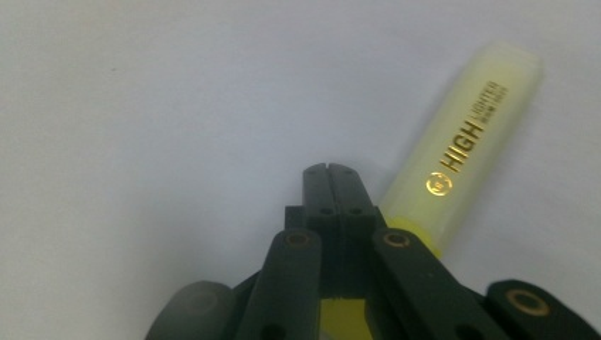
how far is it the surface at (x=313, y=24) to the yellow highlighter located at (x=459, y=149)
Round it. Tell me briefly. Answer: It comes to 0.08 m.
Which is closer: the surface at (x=107, y=60), the yellow highlighter located at (x=459, y=149)? Tell me briefly. Answer: The closer one is the yellow highlighter located at (x=459, y=149).
Does the camera see the surface at (x=189, y=68) at a greater distance than the surface at (x=98, y=286)? (yes/no) Answer: yes
Depth to the surface at (x=313, y=24), please. Round it. Tell me briefly. Answer: Approximately 0.14 m.
how about the surface at (x=450, y=50), is it farther than 0.07 m from the camera
(yes/no) Answer: yes
How far does the camera sit from the surface at (x=416, y=14)? Round it. Tell me briefly. Answer: Looks like 0.13 m.
So how far away from us is the surface at (x=498, y=101) in this picture? Round it. Tell me briefly. Answer: 0.11 m from the camera.
